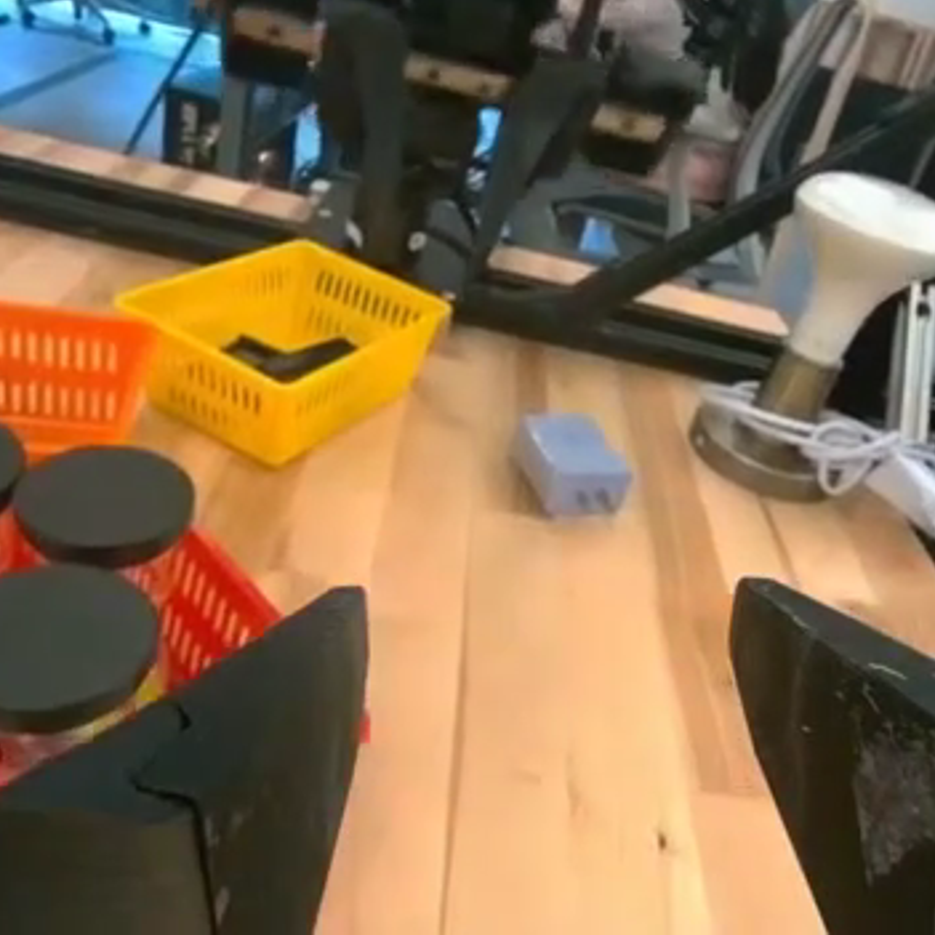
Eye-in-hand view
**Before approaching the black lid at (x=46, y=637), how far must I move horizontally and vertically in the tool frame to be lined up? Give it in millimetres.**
Left: 107 millimetres, down: 46 millimetres.

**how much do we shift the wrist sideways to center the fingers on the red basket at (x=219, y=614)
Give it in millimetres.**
Left: 99 millimetres.

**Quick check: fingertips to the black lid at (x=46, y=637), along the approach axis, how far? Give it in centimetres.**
6.9 centimetres.

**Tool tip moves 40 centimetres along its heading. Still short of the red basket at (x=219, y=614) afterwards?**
No.

